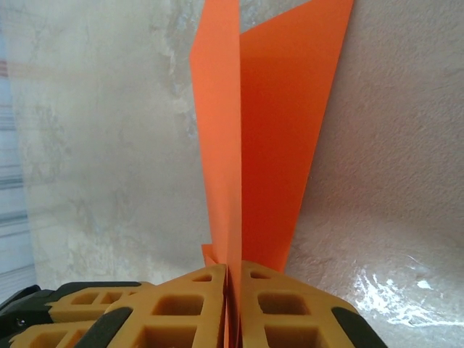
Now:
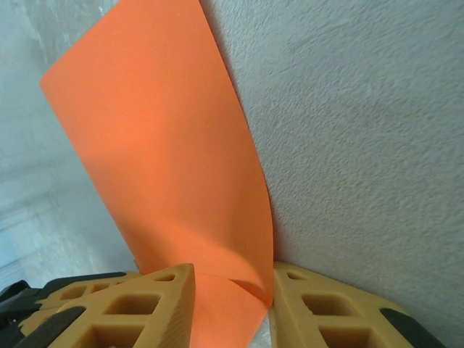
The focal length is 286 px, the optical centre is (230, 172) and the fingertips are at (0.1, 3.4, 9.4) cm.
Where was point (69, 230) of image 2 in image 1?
[131, 228]
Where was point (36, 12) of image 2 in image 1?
[178, 35]
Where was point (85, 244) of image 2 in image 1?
[146, 242]
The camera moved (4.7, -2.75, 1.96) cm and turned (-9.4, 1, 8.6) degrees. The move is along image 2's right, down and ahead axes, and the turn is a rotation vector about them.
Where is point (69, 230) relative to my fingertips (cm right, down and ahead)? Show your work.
Match in image 1: (131, 228)
Lens distortion: small
With the camera's turn undone = (131, 228) rotated by (9.4, -1, -8.6) degrees = (134, 195)
Disparity in x = 134 - 69 = 65 px
Pixels from centre = 134 - 230 = -96 px
Depth = (focal length * move right - pixels from centre * move ahead) / disparity = (286 * 4.7 - (-96) * 1.96) / 65 = (1344.2 - (-188.16)) / 65 = 1532.36 / 65 = 23.6 cm
Right of the camera = (x - centre x) * depth / focal length = (69 - 230) * 23.6 / 286 = -13.3 cm
Down from the camera = (y - centre y) * depth / focal length = (230 - 172) * 23.6 / 286 = 4.8 cm
Offset = (right, down, depth) - fingertips = (-13.3, 4.8, 23.6) - (0.1, 3.4, 9.4) = (-13.4, 1.4, 14.2) cm
Between the fingers? no
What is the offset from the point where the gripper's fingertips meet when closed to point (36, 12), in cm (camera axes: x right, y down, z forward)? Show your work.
Match in image 1: (178, 35)
Lens distortion: small
With the camera's turn undone = (178, 35) rotated by (9.4, -1, -8.6) degrees = (142, -18)
Disparity in x = 142 - 36 = 106 px
Pixels from centre = 142 - 230 = -88 px
Depth = (focal length * move right - pixels from centre * move ahead) / disparity = (286 * 4.7 - (-88) * 1.96) / 106 = (1344.2 - (-172.48)) / 106 = 1516.68 / 106 = 14.3 cm
Right of the camera = (x - centre x) * depth / focal length = (36 - 230) * 14.3 / 286 = -9.7 cm
Down from the camera = (y - centre y) * depth / focal length = (12 - 172) * 14.3 / 286 = -8.0 cm
Offset = (right, down, depth) - fingertips = (-9.7, -8.0, 14.3) - (0.1, 3.4, 9.4) = (-9.8, -11.4, 4.9) cm
Between the fingers? no
